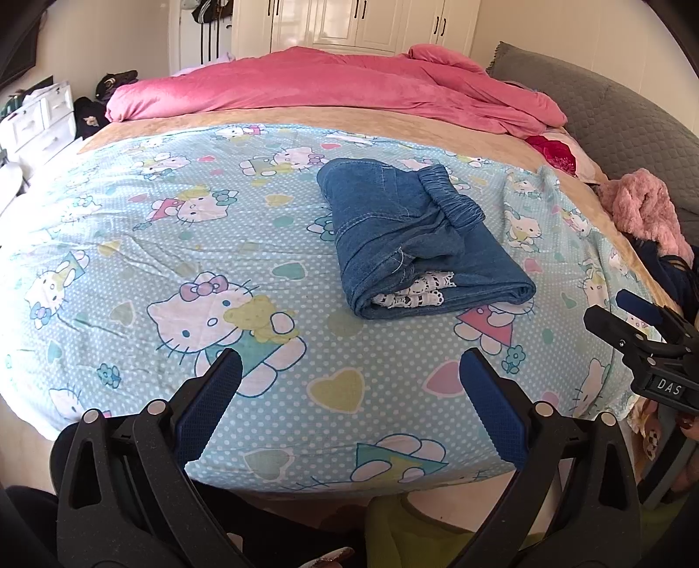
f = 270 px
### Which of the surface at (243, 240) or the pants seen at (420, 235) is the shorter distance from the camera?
The pants seen at (420, 235)

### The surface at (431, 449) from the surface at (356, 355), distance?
89 mm

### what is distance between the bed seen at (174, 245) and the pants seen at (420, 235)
236 mm

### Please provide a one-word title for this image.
Bedroom

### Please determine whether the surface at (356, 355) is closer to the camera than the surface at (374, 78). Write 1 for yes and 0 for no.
1

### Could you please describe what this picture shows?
The picture shows a folded blue denim garment on a bed with a light blue cartoon-cat sheet and a pink blanket, with black and blue gripper jaws in the foreground.

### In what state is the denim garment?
The denim garment is folded.

